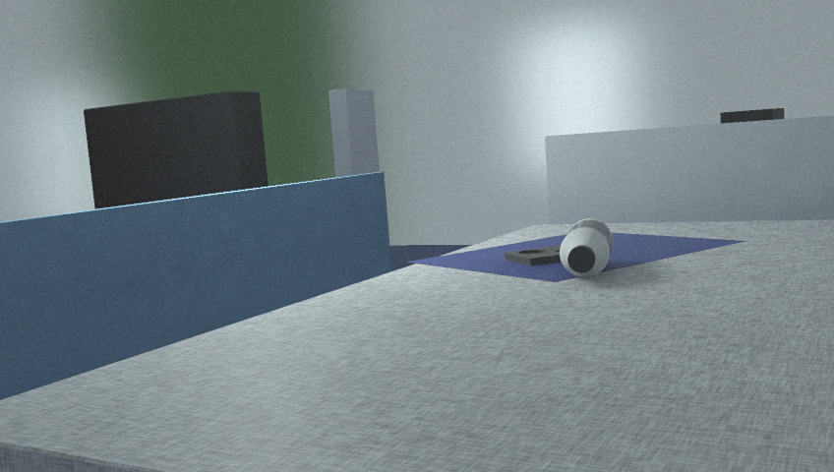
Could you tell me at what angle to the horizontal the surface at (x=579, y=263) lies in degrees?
90 deg.
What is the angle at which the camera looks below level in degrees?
6 deg.
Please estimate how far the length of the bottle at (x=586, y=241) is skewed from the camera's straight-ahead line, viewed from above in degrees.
15 deg.
